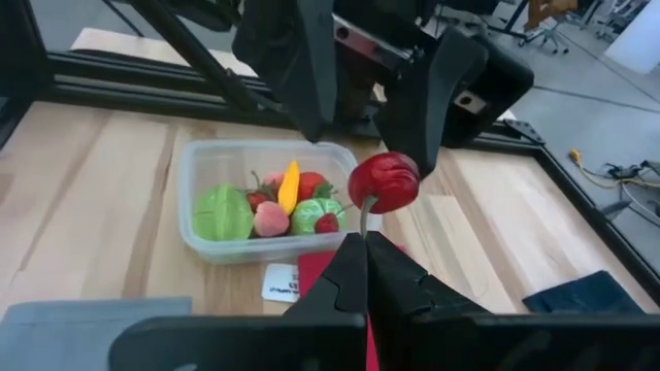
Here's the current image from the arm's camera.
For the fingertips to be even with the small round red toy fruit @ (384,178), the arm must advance 13 mm.
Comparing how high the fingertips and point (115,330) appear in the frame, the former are higher.
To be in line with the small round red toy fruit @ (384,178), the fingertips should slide 8 mm right.
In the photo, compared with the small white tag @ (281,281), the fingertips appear higher.
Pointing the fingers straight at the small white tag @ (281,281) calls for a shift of 55 mm left and 125 mm down.
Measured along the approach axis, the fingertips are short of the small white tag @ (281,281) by 150 mm.
